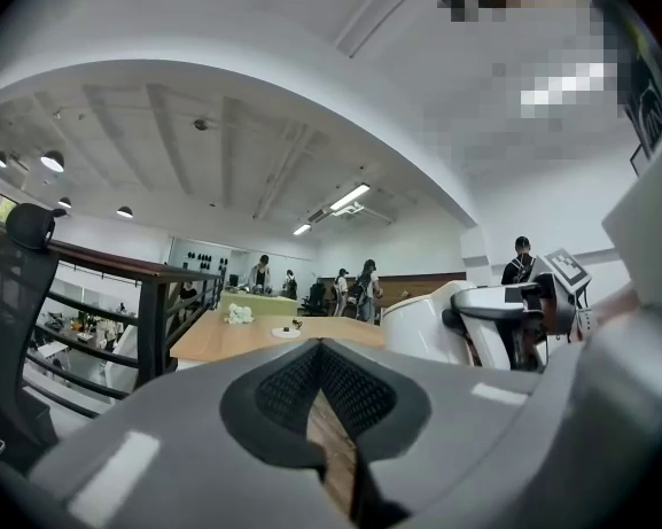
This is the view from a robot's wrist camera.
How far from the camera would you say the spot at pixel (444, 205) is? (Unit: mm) Roughly 2082 millimetres.
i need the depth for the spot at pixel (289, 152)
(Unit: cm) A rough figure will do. Roughly 286 centimetres.
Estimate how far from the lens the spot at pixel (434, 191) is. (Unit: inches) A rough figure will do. Roughly 71 inches.
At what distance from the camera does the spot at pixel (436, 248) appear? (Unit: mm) Roughly 3384 millimetres.
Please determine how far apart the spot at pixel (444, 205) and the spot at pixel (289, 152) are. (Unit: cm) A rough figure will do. Roughly 282 centimetres.
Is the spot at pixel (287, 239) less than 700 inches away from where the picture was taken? Yes.
